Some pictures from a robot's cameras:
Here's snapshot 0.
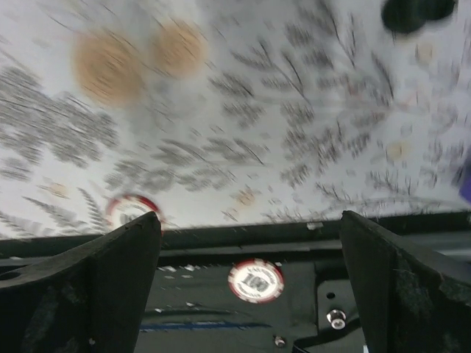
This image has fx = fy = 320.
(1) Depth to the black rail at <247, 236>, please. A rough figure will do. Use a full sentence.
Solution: Looking through the camera, the black rail at <247, 236> is about 23 cm away.
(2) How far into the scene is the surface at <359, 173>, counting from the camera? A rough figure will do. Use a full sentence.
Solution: The distance between the camera and the surface at <359, 173> comes out to 19 cm.
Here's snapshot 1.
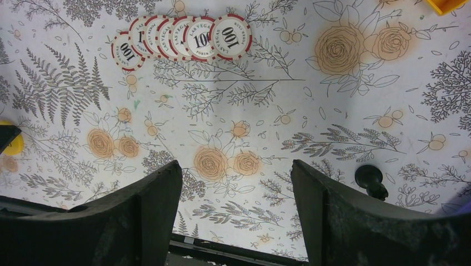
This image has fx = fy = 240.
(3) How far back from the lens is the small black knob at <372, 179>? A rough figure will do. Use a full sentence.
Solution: The camera sees the small black knob at <372, 179> at a depth of 22 cm.
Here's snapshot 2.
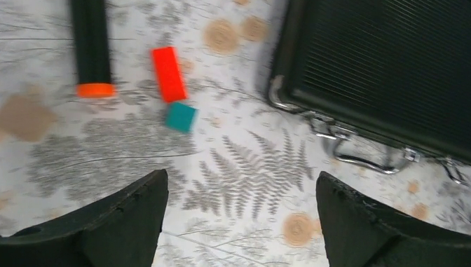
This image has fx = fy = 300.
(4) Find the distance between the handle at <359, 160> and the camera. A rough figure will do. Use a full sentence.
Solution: The handle at <359, 160> lies at roughly 37 cm from the camera.
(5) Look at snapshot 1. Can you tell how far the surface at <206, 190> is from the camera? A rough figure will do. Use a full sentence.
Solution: The distance between the lens and the surface at <206, 190> is 28 cm.
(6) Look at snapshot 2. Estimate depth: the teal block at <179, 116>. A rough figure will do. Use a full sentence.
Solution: From the lens, the teal block at <179, 116> is about 29 cm away.
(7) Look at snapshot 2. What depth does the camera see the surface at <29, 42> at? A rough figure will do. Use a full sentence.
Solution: Looking through the camera, the surface at <29, 42> is about 28 cm away.
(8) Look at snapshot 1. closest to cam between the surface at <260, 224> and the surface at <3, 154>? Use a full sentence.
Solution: Between the surface at <260, 224> and the surface at <3, 154>, the lens is nearest to the surface at <260, 224>.
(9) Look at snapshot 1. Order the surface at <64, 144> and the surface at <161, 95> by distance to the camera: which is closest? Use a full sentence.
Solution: Looking at the surface at <64, 144> and the surface at <161, 95>, the camera sits closer to the surface at <161, 95>.
